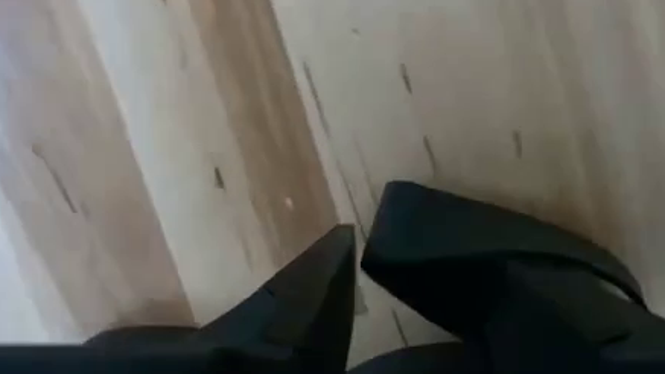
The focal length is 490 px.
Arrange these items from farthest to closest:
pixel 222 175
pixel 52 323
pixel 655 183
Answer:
pixel 52 323 → pixel 222 175 → pixel 655 183

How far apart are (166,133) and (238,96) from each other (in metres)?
0.02

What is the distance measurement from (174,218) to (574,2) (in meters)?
0.10

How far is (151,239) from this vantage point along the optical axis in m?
0.13

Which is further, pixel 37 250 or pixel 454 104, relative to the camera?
pixel 37 250

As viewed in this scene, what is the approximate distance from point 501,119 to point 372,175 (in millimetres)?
30

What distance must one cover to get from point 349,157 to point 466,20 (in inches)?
1.51

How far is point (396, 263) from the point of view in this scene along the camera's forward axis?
0.09 m

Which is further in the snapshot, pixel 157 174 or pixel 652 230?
pixel 157 174

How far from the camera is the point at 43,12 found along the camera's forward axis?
0.12 meters

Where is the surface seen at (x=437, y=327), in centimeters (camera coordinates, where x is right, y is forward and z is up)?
(2.4, 11.4, -3.2)

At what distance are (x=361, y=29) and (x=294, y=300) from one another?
0.06 m

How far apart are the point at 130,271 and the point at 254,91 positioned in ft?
0.19

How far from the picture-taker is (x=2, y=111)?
12.7 cm

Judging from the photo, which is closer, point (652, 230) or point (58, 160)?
point (652, 230)

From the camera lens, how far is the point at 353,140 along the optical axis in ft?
0.36

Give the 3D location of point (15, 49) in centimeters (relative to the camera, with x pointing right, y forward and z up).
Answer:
(-7.5, 12.3, 3.3)

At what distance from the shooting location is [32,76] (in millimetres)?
123

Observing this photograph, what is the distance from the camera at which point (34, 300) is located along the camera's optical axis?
0.14 meters

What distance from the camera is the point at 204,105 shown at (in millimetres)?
115

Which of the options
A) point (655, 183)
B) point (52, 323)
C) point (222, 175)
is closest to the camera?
point (655, 183)

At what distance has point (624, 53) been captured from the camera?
0.09m

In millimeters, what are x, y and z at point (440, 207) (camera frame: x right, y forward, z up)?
(22, 100, -4)
